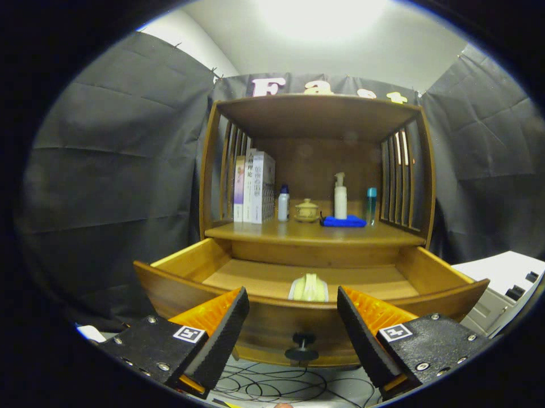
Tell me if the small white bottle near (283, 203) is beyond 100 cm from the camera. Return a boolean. false
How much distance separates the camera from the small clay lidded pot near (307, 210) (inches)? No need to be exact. approximately 23 in
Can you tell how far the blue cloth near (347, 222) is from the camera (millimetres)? approximately 523 mm
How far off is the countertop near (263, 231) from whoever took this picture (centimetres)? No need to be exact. approximately 46 cm
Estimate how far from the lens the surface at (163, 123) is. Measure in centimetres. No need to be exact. approximately 86 cm
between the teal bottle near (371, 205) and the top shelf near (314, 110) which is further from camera the teal bottle
